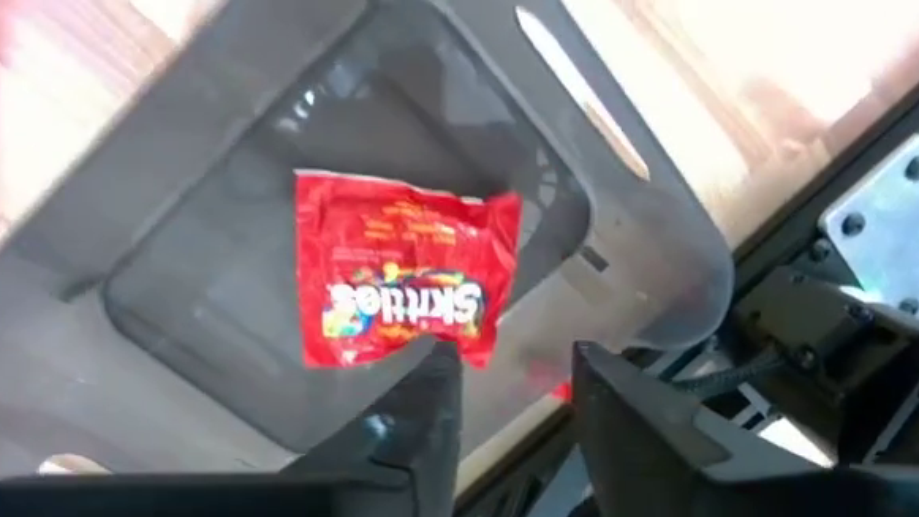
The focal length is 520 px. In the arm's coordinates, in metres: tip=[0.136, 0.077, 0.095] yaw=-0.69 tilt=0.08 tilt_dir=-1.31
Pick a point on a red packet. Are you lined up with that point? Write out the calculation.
Red packet: at (407, 247)
Where the gripper would land: (494, 238)
Gap right in the picture: about -0.032 m
Gap up in the picture: about -0.002 m
Picture right, in the arm's axes = (cos(yaw), sin(yaw)) = (cos(-0.69), sin(-0.69)) = (0.771, -0.637)
Picture up, in the arm's axes = (-sin(yaw), cos(yaw)) = (0.637, 0.771)
Move = gap right * picture right + gap up * picture up = -0.032 * (0.771, -0.637) + (-0.002) * (0.637, 0.771) = (-0.026, 0.019) m
New position = tip + move = (0.136, 0.077) + (-0.026, 0.019) = (0.110, 0.096) m
Length of the move = sqrt((-0.026)^2 + 0.019^2) = 0.032 m
Lined up (within 0.02 m)? 0.032 >= 0.02, so no
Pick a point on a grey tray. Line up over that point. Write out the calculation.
Grey tray: at (143, 373)
Where the gripper would land: (494, 238)
Gap right in the picture: about -0.146 m
Gap up in the picture: about -0.060 m
Picture right, in the arm's axes = (cos(yaw), sin(yaw)) = (cos(-0.69), sin(-0.69)) = (0.771, -0.637)
Picture up, in the arm's axes = (-sin(yaw), cos(yaw)) = (0.637, 0.771)
Move = gap right * picture right + gap up * picture up = -0.146 * (0.771, -0.637) + (-0.060) * (0.637, 0.771) = (-0.151, 0.047) m
New position = tip + move = (0.136, 0.077) + (-0.151, 0.047) = (-0.015, 0.124) m
Length of the move = sqrt((-0.151)^2 + 0.047^2) = 0.158 m
Already lined up (within 0.02 m)? 0.158 >= 0.02, so no
